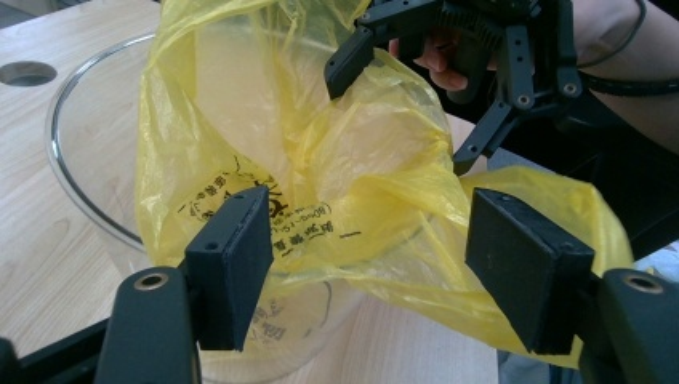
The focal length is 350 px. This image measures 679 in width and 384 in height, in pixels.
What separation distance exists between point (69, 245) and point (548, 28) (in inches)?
13.22

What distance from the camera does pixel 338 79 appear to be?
0.638 feet

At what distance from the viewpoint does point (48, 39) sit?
40.7 cm

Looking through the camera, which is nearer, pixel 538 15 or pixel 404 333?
pixel 538 15

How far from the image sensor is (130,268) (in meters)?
0.248

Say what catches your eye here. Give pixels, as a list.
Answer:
- clear glass bowl [76, 172]

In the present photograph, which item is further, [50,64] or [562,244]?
[50,64]

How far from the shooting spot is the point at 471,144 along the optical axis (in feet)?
0.538

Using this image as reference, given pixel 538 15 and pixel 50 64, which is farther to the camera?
pixel 50 64

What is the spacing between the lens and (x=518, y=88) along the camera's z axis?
0.557 ft

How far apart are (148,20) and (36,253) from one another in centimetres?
38.9

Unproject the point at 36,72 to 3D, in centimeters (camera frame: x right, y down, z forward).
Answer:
(-32.0, -12.6, 36.4)

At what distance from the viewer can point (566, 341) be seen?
0.234 feet

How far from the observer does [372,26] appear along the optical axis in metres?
0.195

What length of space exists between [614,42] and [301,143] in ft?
0.801

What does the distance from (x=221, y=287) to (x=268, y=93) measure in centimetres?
16.9

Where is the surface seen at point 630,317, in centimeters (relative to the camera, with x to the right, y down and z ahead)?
(4.6, 2.0, 5.4)

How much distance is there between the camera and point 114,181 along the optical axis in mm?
296
